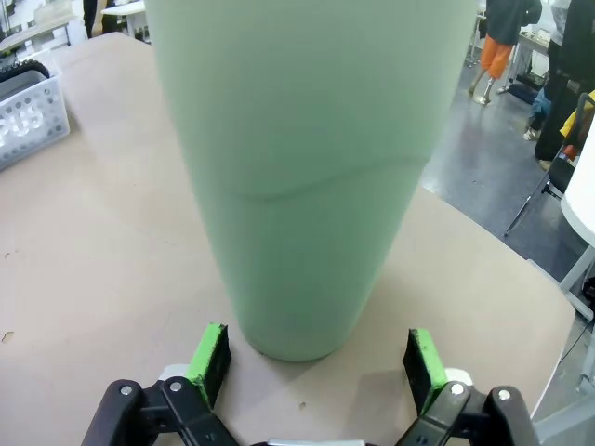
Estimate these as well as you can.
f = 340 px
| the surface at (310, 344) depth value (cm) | 13 |
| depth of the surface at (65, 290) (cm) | 18 |
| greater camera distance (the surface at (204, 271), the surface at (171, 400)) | surface at (204, 271) |
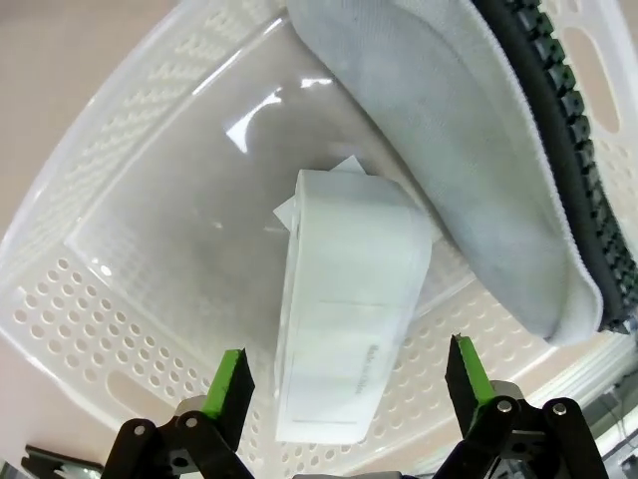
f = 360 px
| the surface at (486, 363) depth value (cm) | 17 |
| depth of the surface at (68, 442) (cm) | 28 |
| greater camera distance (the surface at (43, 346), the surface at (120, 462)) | surface at (43, 346) |
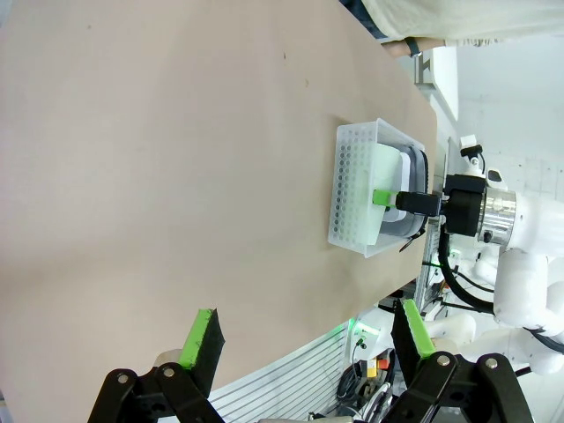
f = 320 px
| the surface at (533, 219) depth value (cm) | 36 |
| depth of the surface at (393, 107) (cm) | 68 |
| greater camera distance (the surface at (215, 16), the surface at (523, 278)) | surface at (523, 278) |
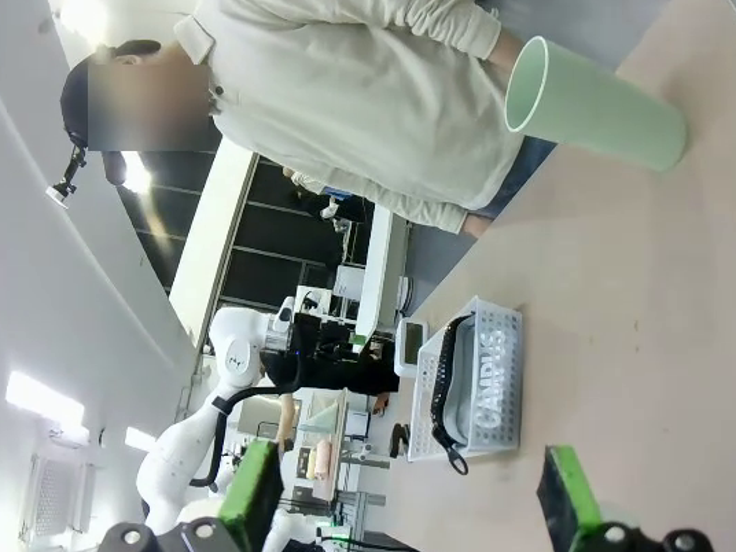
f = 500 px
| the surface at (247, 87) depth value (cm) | 72 |
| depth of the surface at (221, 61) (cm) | 70 |
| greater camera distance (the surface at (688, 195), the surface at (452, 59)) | surface at (452, 59) |
